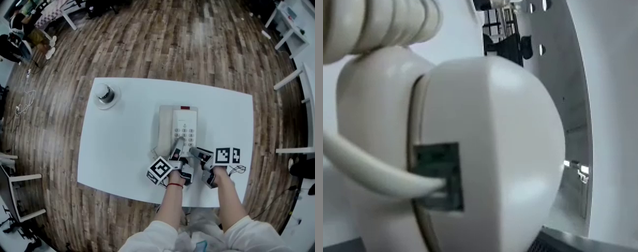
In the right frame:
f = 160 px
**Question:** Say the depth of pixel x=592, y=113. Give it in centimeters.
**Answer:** 252.1 centimeters

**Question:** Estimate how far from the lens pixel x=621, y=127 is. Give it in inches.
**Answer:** 92.9 inches

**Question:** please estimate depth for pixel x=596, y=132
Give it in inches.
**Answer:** 97.1 inches

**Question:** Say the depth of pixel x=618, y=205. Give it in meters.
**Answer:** 2.180 meters

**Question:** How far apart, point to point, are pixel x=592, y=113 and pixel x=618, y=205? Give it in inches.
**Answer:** 69.2 inches

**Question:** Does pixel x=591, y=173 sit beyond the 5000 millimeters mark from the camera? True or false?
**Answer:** False

